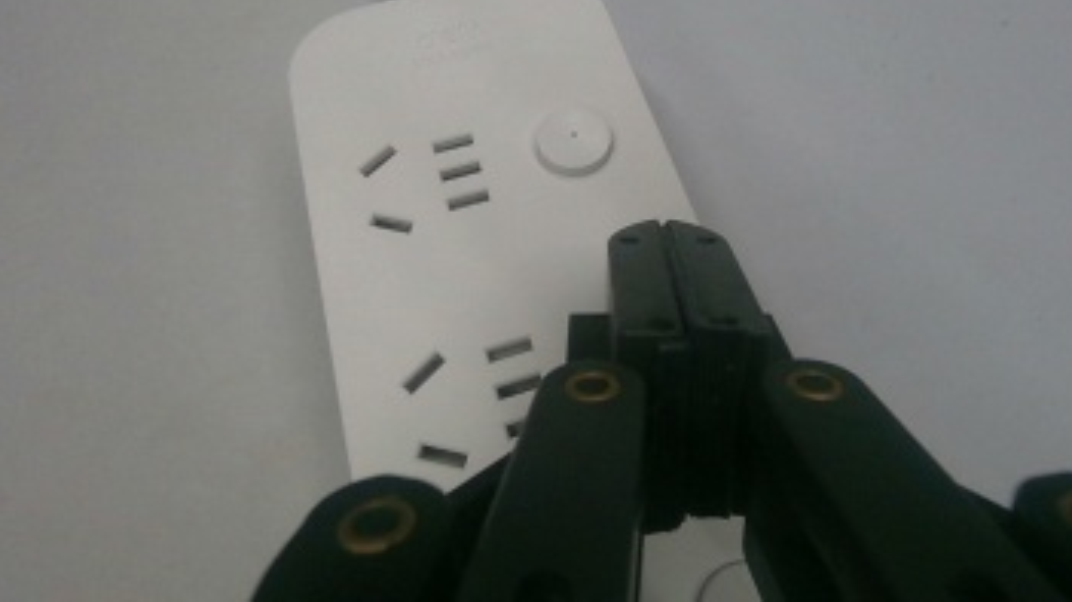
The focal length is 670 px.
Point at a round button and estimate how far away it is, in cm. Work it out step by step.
Pixel: (572, 135)
Edges: (536, 142), (612, 142)
Size in the image = 612 - 536 = 76 px
Actual size: about 1.4 cm
Distance = focal length * actual size / size in the image = 670 * 1.4 / 76 = 12.3 cm
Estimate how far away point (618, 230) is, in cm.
12.1
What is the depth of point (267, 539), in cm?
12.5
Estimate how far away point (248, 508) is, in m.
0.127
